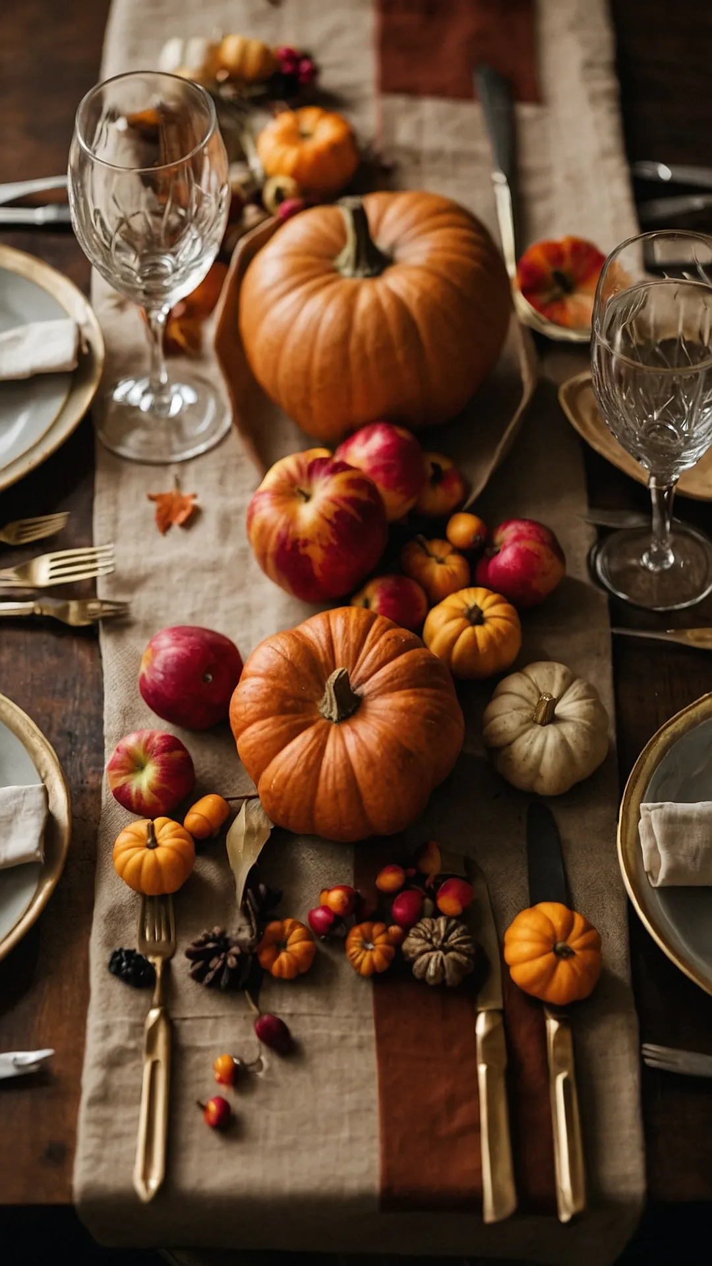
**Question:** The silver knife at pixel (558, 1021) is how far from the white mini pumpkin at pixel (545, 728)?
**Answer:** About 151 millimetres.

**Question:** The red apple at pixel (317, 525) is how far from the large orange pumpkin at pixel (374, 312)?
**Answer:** About 146 millimetres.

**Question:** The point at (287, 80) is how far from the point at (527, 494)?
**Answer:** About 406 millimetres.

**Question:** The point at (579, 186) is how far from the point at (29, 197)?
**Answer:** About 364 millimetres.

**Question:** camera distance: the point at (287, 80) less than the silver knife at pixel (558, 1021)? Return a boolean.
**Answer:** False

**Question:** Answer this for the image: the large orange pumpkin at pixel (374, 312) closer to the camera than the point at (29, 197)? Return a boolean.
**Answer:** True

